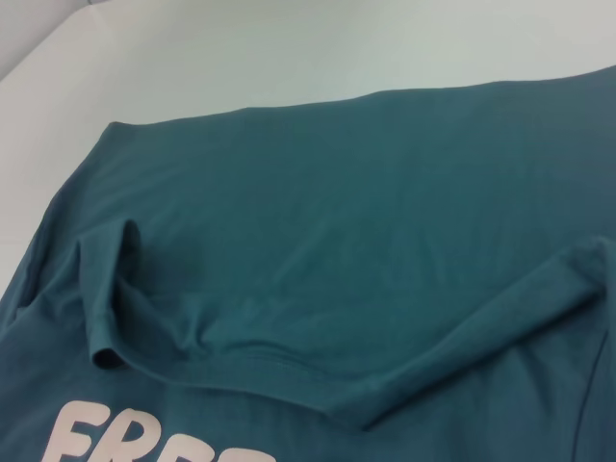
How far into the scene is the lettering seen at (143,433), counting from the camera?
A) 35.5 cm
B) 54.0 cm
A)

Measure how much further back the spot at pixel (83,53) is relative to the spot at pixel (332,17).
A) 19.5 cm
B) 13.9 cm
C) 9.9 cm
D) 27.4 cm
A)

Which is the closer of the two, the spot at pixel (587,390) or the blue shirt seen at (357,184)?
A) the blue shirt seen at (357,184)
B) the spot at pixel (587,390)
B)

